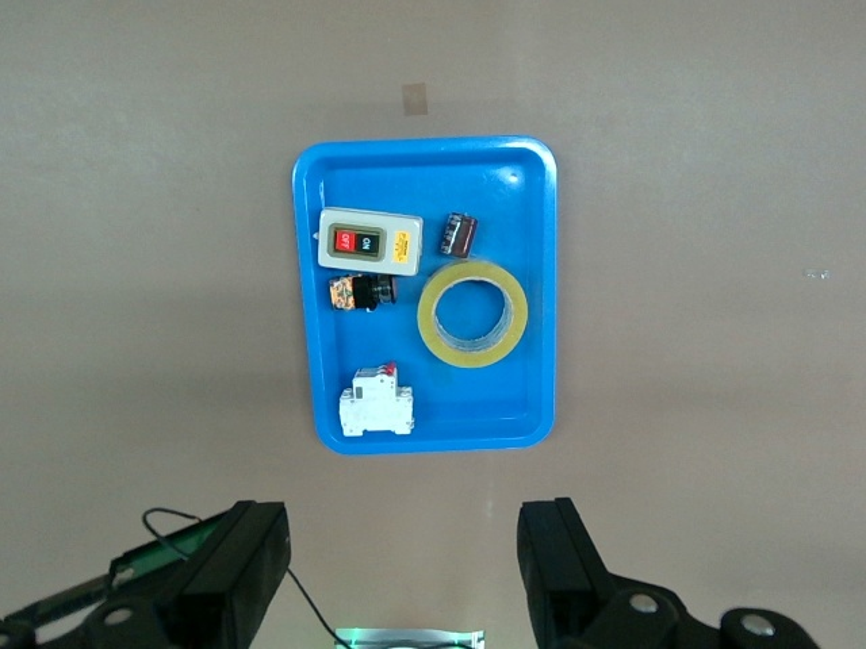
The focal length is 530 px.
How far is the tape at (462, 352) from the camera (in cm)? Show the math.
Actual size ≈ 10.9 cm
Edge pixels: (418, 314), (527, 314)
Apparent size = 527 - 418 = 109 px
Depth = focal length × actual size / apparent size = 530 × 10.9 / 109 = 53.0 cm
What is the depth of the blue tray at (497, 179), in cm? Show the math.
Actual size ≈ 33.0 cm
Edge pixels: (422, 139), (434, 451)
Apparent size = √((434 - 422)² + (451 - 139)²) = 312 px
Depth = focal length × actual size / apparent size = 530 × 33.0 / 312 = 56.1 cm
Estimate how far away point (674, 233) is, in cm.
56.3
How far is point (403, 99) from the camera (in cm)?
52.7
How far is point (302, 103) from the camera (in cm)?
52.6
